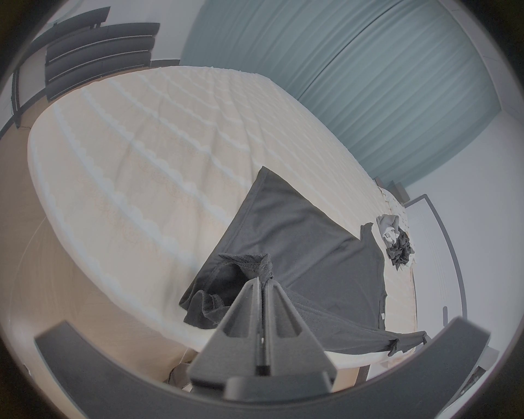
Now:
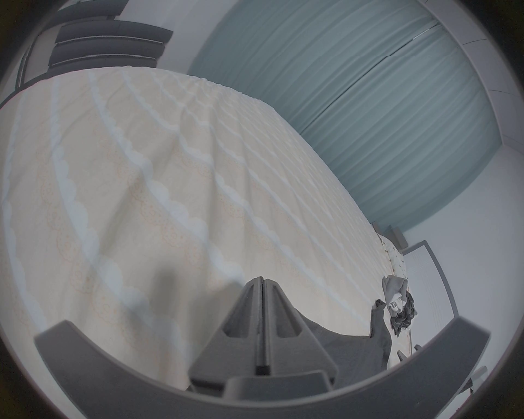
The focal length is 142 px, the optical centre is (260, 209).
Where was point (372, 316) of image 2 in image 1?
[361, 228]
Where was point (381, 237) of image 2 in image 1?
[381, 189]
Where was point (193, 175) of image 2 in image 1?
[236, 130]
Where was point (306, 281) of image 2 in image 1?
[301, 183]
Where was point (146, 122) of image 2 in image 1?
[200, 105]
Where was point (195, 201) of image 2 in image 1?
[241, 140]
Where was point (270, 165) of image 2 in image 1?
[274, 125]
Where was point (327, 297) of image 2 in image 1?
[316, 196]
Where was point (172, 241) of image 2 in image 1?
[236, 153]
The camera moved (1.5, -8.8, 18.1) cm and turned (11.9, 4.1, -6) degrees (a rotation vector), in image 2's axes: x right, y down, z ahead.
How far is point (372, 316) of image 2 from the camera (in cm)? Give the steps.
In image 1: (361, 228)
Lens distortion: too large to triangulate
Depth ~ 26.6 cm
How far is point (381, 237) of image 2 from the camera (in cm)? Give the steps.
In image 1: (381, 189)
Lens distortion: too large to triangulate
Depth ~ 112.9 cm
